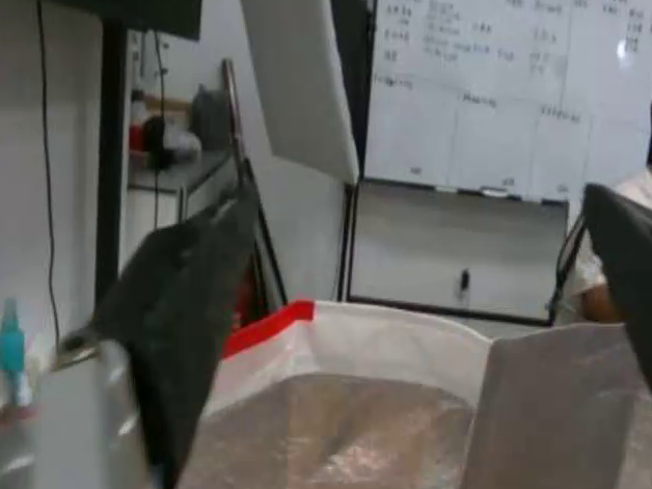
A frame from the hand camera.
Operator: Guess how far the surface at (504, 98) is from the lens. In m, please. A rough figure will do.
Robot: 2.7 m.
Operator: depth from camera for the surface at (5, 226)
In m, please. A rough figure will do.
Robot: 1.0 m.
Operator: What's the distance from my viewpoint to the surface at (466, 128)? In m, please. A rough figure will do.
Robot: 2.7 m.
